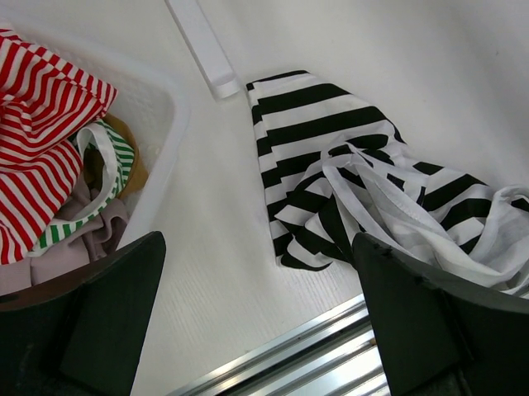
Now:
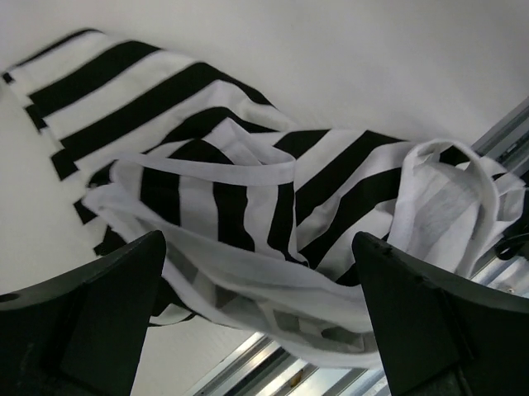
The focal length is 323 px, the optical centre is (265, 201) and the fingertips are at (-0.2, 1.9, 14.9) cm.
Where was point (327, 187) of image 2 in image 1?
[441, 199]
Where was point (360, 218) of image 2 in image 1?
[463, 220]
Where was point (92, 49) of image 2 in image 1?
[306, 83]
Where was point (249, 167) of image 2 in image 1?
[407, 172]
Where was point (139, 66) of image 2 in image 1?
[334, 99]
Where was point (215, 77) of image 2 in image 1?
[383, 118]
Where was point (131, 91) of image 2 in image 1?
[322, 112]
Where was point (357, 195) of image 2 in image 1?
[463, 207]
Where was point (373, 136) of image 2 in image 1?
[470, 177]
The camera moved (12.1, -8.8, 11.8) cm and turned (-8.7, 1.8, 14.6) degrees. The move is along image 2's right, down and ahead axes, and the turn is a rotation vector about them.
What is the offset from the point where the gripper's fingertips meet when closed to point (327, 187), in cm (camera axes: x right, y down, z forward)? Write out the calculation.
Same point in image 1: (441, 199)
Lens distortion: small
Without the rotation = (441, 199) rotated by (8.7, -1.8, -14.6) degrees = (420, 107)
Shift in x = 420 - 327 = 93 px
Pixels from centre = 420 - 265 = 155 px
Depth = (focal length * move right - pixels from centre * move ahead) / shift = (323 * 12.1 - 155 * 11.8) / 93 = (3908.3 - 1829) / 93 = 2079.3 / 93 = 22.4 cm
Right of the camera = (x - centre x) * depth / focal length = (327 - 265) * 22.4 / 323 = 4.3 cm
Down from the camera = (y - centre y) * depth / focal length = (187 - 201) * 22.4 / 323 = -1.0 cm
From the fingertips = (right, down, depth) - fingertips = (4.3, -1.0, 22.4) - (-0.2, 1.9, 14.9) = (4.5, -2.9, 7.5) cm
Between the fingers? no
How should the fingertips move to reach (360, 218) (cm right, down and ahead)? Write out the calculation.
Same point in image 1: (463, 220)
Lens distortion: small
Without the rotation = (463, 220) rotated by (8.7, -1.8, -14.6) degrees = (444, 122)
Shift in y = 122 - 218 = -96 px
Pixels from centre = 122 - 201 = -79 px
Depth = (focal length * move down - pixels from centre * move ahead) / shift = (323 * (-8.8) - (-79) * 11.8) / (-96) = (-2842.4 - (-932.2)) / (-96) = -1910.2 / (-96) = 19.9 cm
Right of the camera = (x - centre x) * depth / focal length = (360 - 265) * 19.9 / 323 = 5.9 cm
Down from the camera = (y - centre y) * depth / focal length = (218 - 201) * 19.9 / 323 = 1.0 cm
From the fingertips = (right, down, depth) - fingertips = (5.9, 1.0, 19.9) - (-0.2, 1.9, 14.9) = (6.1, -0.9, 5.0) cm
Between the fingers? no
